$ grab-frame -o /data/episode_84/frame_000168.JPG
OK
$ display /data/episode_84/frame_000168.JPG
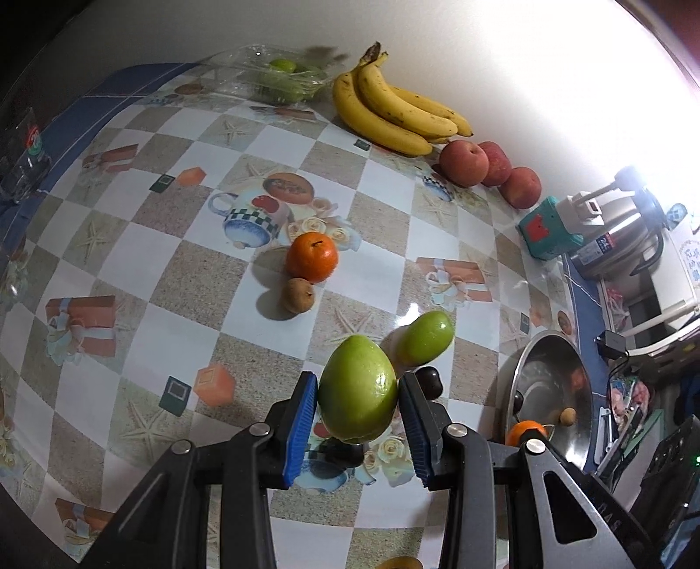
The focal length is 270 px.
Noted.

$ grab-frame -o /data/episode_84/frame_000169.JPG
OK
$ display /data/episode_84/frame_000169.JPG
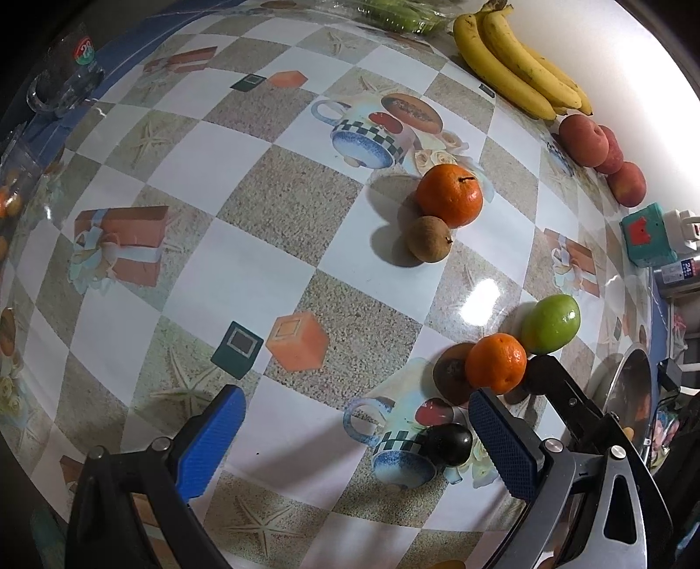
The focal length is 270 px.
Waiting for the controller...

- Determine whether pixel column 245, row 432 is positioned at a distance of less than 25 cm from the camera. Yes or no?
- Yes.
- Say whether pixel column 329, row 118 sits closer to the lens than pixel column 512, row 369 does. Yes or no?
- No.
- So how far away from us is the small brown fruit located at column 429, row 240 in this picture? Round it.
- Approximately 13 cm.
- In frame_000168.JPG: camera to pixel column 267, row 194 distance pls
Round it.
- Approximately 23 cm.
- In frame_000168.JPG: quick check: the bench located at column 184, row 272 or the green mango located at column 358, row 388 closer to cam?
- The green mango.
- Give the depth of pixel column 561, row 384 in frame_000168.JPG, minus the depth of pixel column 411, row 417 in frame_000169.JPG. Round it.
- 15 cm.
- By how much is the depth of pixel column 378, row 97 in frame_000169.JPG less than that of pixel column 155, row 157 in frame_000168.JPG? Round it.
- 4 cm.
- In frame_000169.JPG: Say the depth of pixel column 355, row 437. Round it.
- Approximately 13 cm.
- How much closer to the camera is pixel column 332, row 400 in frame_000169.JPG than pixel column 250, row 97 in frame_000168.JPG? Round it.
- 15 cm.
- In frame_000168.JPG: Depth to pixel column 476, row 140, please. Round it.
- Approximately 36 cm.
